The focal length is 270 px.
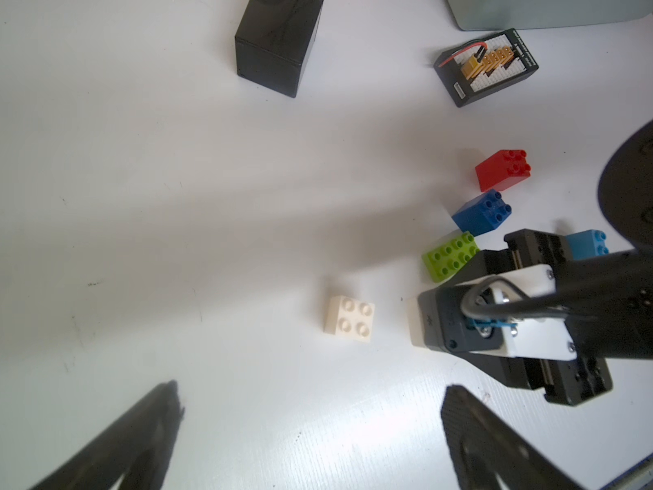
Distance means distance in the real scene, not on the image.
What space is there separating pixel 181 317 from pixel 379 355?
0.18 m

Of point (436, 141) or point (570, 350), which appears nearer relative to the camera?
point (570, 350)

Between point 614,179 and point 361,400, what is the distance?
22.6 cm

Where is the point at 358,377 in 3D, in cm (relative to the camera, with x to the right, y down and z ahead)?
(2.9, 11.6, 25.8)

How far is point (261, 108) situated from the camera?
29.4cm

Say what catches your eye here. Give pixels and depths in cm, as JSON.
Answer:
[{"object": "white brick", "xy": [349, 319], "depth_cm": 22.9}]

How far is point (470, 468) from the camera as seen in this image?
0.273 feet

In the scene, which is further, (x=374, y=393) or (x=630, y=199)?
(x=374, y=393)

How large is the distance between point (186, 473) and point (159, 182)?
232mm

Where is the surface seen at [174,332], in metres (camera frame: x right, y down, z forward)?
(-0.130, 0.070, 0.227)

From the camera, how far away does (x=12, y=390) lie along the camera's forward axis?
7.54 inches

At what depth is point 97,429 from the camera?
0.656 ft

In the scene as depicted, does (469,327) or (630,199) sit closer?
(630,199)

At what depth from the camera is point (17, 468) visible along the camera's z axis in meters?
0.18

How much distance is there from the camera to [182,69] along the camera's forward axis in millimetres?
281

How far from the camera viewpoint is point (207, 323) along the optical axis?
23.5 cm

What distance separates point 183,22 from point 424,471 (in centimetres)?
49.2

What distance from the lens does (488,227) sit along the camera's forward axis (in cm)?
28.8
